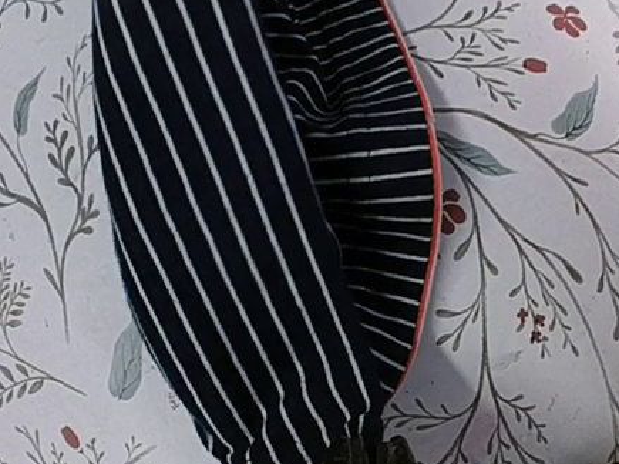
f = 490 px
Checking: how far is the spot at (x=494, y=106) from my camera right now, in cm? -> It's about 15.3 centimeters away.
Checking: how far is the spot at (x=608, y=222) from my camera right now, in cm? -> It's about 14.3 centimeters away.
Checking: how far is the spot at (x=564, y=12) from my camera right now, in cm? -> It's about 15.8 centimeters away.
Checking: how far is the spot at (x=103, y=356) from my camera right now, in cm? -> It's about 14.9 centimeters away.
